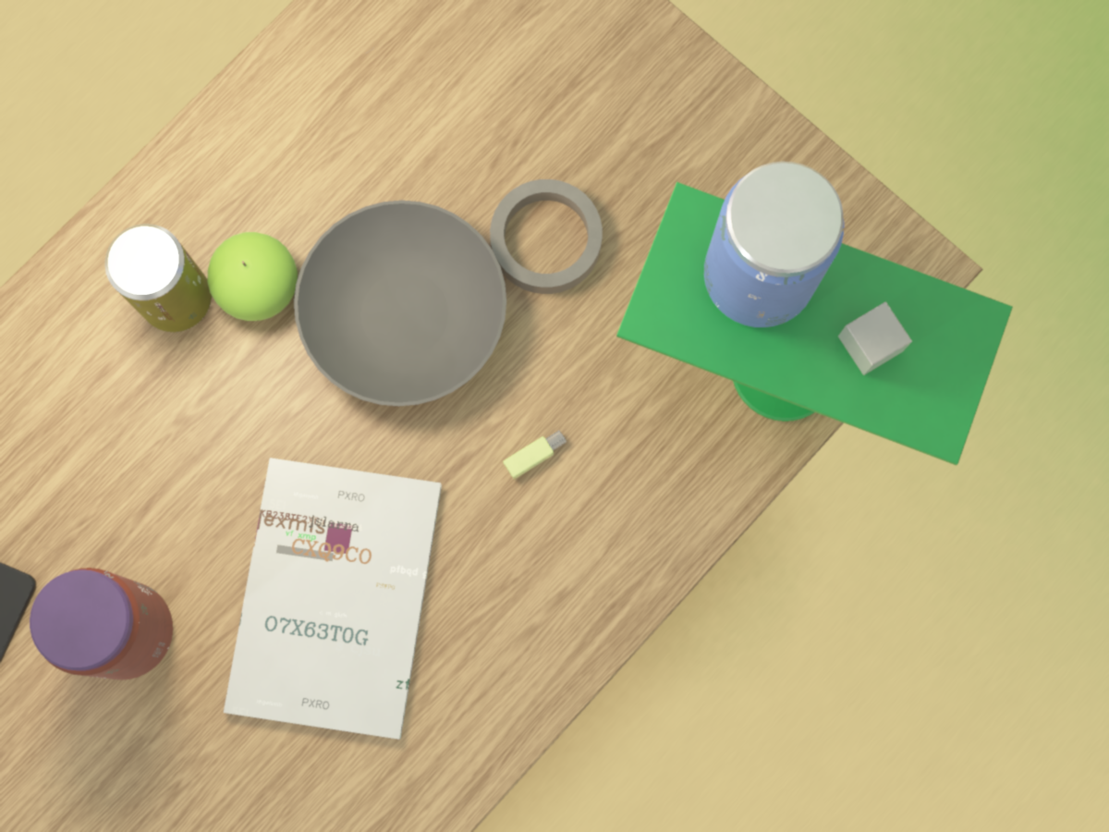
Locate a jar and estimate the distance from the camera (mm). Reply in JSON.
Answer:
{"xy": [773, 243], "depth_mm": 1163}

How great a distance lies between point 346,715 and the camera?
1422 mm

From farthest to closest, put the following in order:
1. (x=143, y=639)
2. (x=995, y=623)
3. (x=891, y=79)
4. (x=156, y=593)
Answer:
(x=891, y=79) → (x=995, y=623) → (x=156, y=593) → (x=143, y=639)

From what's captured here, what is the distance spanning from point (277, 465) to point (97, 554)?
0.577ft

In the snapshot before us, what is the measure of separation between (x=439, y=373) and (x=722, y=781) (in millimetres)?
926

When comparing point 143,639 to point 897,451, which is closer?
point 143,639

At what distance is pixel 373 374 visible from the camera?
58.06 inches

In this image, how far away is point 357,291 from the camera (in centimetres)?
149.8

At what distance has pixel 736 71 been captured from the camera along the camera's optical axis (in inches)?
60.73

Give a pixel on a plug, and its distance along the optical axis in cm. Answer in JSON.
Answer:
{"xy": [533, 454], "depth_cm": 146.2}

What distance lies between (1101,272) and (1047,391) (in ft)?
0.62

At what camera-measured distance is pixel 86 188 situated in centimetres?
232.3

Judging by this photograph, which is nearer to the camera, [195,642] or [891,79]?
[195,642]

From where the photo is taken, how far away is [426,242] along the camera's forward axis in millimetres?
1495

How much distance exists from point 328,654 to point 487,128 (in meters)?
0.50

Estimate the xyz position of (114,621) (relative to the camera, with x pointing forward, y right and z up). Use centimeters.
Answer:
(130.4, -34.5, -16.1)

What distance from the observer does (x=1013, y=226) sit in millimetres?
2314

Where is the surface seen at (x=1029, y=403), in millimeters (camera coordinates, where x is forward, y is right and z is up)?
(2267, 648, 17)

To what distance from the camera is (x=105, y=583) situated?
4.295ft
